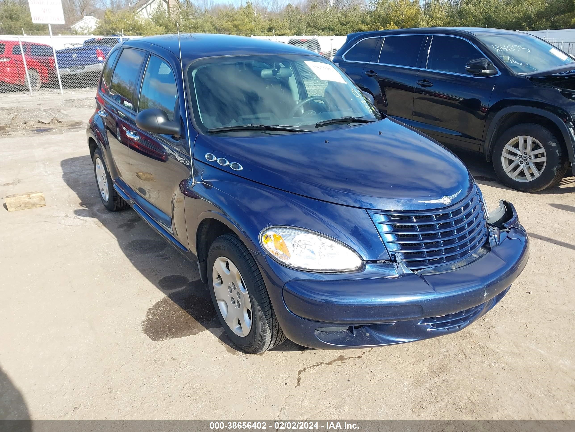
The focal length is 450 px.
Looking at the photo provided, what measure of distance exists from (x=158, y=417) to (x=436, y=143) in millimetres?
2619

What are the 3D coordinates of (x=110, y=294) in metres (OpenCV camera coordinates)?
(-1.42, 0.63, 3.64)

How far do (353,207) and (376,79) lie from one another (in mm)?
5241

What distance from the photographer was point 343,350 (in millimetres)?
2887

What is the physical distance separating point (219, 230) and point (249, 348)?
76cm

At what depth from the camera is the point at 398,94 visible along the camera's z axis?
6.83 metres

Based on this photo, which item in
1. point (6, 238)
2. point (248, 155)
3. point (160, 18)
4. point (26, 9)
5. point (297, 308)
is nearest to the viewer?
point (297, 308)

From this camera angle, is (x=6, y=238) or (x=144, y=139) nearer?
(x=144, y=139)

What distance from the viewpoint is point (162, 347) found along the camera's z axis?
9.87ft

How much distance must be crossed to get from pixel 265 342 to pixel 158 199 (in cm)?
163

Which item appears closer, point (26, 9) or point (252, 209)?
point (252, 209)

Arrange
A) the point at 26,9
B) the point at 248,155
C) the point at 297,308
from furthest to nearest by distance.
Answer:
the point at 26,9 → the point at 248,155 → the point at 297,308

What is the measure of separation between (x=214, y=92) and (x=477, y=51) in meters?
4.39

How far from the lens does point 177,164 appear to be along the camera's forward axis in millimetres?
3230

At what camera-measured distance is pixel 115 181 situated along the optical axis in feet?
15.6

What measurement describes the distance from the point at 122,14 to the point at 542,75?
34.9m

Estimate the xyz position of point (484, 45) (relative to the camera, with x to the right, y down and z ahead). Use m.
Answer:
(2.62, -2.27, 6.04)

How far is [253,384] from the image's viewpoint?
8.77 feet

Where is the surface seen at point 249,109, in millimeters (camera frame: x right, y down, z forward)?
(-270, -752, 3219)

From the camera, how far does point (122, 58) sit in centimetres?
456

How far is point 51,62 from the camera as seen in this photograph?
16.5 m

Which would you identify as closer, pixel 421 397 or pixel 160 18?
pixel 421 397

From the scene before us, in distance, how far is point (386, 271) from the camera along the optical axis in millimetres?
2344
